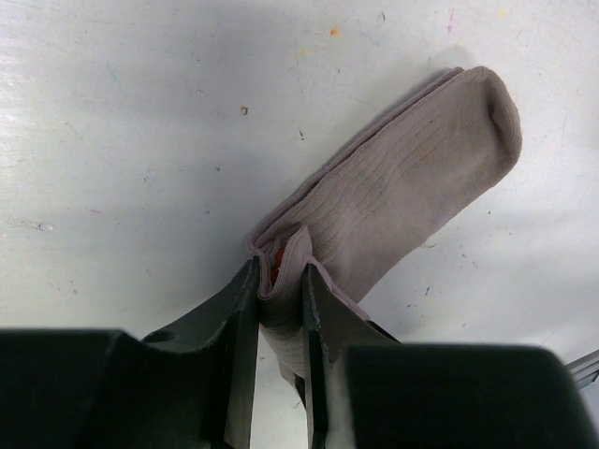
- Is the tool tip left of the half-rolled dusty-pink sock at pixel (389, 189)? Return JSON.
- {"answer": true}
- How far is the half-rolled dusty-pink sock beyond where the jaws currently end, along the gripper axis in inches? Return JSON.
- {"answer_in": 1.7}
